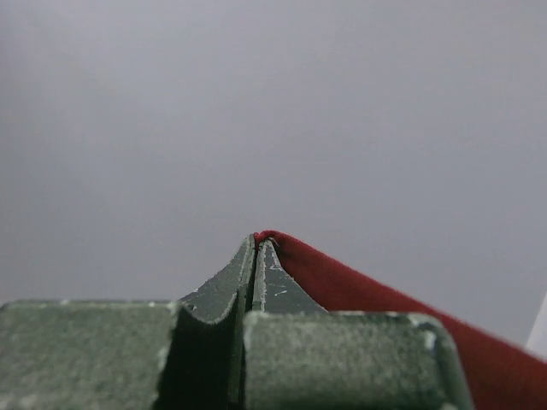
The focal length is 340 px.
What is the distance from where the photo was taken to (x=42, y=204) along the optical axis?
0.54 metres

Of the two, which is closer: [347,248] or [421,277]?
[347,248]

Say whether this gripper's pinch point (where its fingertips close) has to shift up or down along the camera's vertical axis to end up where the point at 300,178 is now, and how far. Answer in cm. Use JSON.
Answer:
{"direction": "up", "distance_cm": 6.6}

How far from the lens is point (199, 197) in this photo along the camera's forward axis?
561 mm

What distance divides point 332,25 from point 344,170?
0.23 meters

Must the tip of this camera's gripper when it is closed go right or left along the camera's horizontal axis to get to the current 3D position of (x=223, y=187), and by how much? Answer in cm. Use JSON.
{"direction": "left", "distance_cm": 7.6}

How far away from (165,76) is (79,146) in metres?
0.18

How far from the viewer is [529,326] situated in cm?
72.8

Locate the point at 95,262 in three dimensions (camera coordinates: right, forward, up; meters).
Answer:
(-0.308, 0.577, -0.096)

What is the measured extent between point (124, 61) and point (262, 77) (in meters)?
0.21

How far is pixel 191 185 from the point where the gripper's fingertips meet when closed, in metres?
0.43

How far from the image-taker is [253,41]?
1.686 feet

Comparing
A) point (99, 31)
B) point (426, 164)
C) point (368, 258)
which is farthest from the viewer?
point (368, 258)

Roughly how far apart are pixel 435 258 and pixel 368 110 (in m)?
0.32

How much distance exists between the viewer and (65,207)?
54.5cm

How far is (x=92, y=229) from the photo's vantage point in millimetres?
557

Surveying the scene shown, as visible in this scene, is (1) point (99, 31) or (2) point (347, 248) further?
(2) point (347, 248)

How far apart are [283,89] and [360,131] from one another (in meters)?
0.14

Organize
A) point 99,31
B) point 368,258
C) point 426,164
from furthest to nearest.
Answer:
point 368,258 → point 426,164 → point 99,31

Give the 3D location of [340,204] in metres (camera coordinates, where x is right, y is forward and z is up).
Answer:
(0.120, 0.587, 0.005)

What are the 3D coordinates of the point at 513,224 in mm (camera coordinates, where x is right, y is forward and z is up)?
(469, 644, -33)

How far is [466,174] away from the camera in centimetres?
59.5

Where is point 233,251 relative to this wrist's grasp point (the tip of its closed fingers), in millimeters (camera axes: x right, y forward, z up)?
(-62, 444, -61)

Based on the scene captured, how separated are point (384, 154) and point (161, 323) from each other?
22.76 inches

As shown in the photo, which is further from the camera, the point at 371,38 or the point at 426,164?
the point at 426,164

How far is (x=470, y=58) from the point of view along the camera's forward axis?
21.04 inches

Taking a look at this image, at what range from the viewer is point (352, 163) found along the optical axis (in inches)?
22.32
